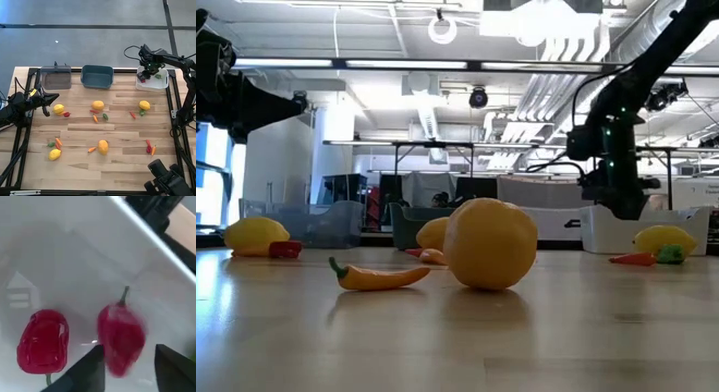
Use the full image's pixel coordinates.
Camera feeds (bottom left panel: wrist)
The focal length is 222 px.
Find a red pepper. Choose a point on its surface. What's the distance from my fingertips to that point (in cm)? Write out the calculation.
Where the fingertips would meet: pixel (134, 354), depth ≈ 10.9 cm
Red pepper: pixel (122, 339), depth ≈ 11.5 cm
Ahead = object depth - fingertip depth = 11.5 - 10.9 = 0.6 cm
Right of the fingertips ≈ -0.6 cm
Down from the fingertips ≈ -0.7 cm
Distance = √(ahead² + right² + down²) = √(0.6² + (-0.6)² + (-0.7)²) = 1.1 cm
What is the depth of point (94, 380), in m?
0.072
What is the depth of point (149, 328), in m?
0.140
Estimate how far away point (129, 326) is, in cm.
11.6
